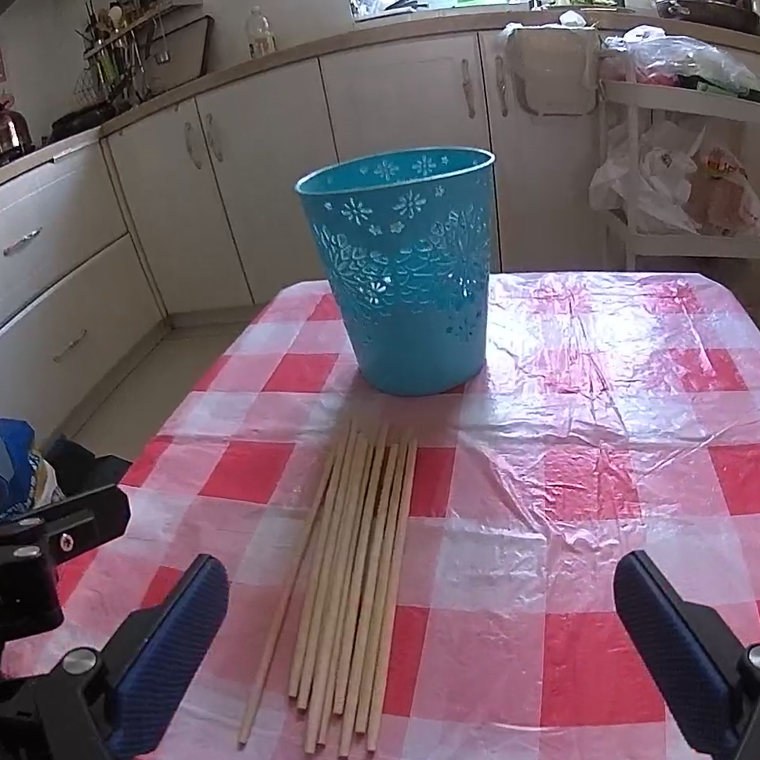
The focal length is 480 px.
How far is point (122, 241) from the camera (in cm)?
122.8
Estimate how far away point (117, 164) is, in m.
1.101
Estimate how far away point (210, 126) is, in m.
1.010
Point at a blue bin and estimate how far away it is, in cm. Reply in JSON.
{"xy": [401, 225], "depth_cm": 25.8}
